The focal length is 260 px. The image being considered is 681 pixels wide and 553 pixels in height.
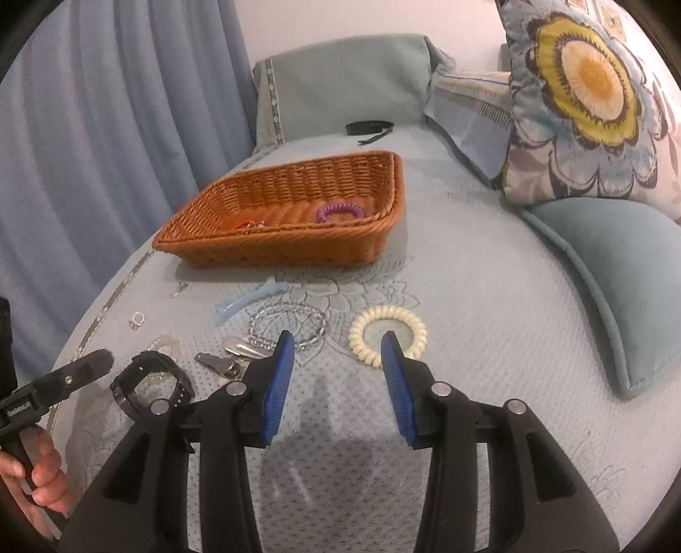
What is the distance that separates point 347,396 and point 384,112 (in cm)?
105.8

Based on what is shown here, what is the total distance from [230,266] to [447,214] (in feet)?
0.896

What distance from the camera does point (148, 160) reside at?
547 millimetres

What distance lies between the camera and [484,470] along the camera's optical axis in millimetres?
100

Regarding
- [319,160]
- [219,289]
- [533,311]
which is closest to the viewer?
[533,311]

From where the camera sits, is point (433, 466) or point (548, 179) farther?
point (548, 179)

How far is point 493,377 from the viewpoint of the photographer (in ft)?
0.480

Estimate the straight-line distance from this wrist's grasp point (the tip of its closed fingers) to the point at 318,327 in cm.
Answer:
7.5

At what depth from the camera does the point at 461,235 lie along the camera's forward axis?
271mm

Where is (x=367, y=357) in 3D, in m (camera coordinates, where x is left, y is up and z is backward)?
(-0.019, -0.055, -0.170)

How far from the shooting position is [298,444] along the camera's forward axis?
5.29 inches

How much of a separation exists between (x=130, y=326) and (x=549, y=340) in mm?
439

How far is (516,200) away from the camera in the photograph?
11.10 inches

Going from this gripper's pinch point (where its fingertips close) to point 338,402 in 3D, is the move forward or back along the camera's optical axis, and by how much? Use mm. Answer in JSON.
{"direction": "forward", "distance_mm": 24}

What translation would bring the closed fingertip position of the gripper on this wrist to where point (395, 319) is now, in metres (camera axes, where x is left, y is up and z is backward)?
(-0.043, 0.003, -0.068)

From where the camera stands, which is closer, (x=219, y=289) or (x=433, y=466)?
(x=433, y=466)

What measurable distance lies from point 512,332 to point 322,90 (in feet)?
3.649

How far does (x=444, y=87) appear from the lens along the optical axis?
0.671 m

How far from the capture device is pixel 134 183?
534 mm

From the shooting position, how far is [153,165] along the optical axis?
0.612 meters

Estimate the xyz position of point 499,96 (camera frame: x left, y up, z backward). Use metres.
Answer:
(-0.296, 0.332, -0.329)

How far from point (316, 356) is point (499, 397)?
132 mm

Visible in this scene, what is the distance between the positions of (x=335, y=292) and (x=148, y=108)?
2.700 ft

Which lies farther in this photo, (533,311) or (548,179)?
(548,179)

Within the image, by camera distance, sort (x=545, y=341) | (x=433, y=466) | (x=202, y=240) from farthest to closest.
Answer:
(x=202, y=240) → (x=545, y=341) → (x=433, y=466)

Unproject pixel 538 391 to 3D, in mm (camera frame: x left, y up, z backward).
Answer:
(-139, -80, -130)

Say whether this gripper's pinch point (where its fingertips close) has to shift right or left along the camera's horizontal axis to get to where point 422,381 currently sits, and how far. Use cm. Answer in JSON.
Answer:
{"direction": "right", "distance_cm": 2.8}
